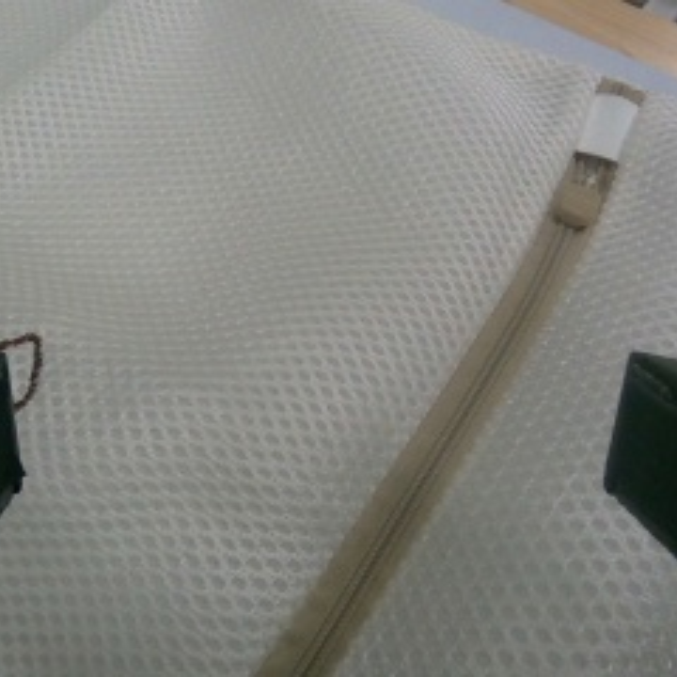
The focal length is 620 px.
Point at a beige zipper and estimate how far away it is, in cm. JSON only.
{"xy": [311, 644], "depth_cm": 12.3}
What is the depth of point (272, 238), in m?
0.170
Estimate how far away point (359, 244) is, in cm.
16.9
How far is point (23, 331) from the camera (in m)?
0.150
